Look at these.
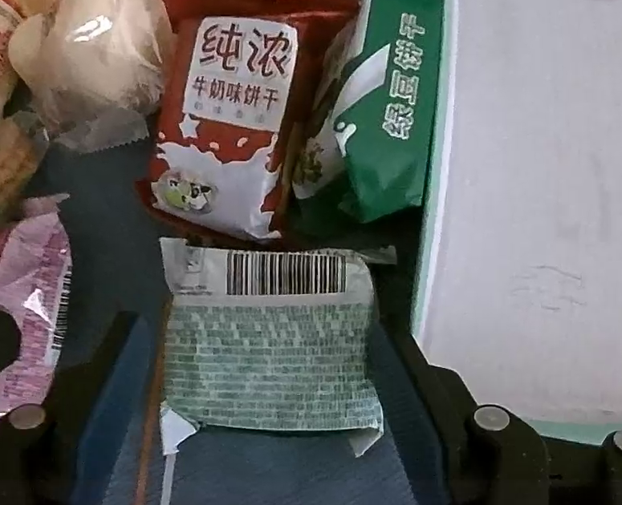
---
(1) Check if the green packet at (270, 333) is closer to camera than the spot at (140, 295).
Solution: Yep.
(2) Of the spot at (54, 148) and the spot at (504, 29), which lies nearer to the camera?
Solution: spot at (504, 29)
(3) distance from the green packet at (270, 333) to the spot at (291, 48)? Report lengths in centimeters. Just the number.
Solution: 7.9
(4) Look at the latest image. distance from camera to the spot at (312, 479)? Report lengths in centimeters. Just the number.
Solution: 14.6
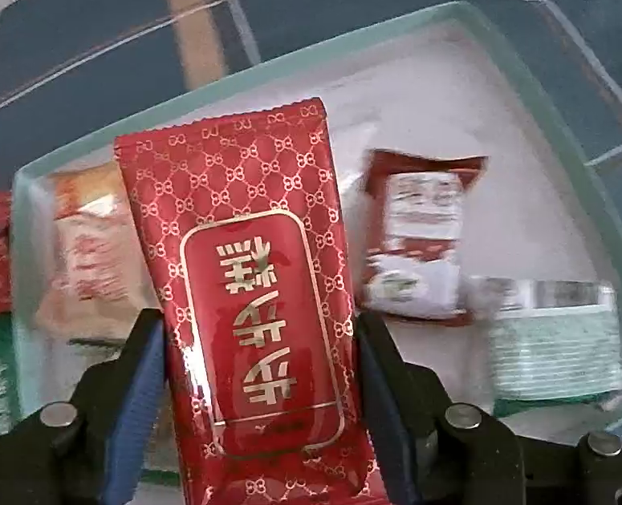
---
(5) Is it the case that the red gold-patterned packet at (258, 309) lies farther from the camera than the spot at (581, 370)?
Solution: Nope.
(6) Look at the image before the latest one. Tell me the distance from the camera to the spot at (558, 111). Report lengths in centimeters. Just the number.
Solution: 15.0
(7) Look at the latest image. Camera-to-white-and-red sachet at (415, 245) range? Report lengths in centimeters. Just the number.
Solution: 20.7
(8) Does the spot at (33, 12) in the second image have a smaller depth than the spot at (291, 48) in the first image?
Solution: Nope.
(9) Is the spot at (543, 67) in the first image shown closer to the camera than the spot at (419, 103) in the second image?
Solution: Yep.
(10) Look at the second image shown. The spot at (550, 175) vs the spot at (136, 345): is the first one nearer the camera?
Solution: Nope.
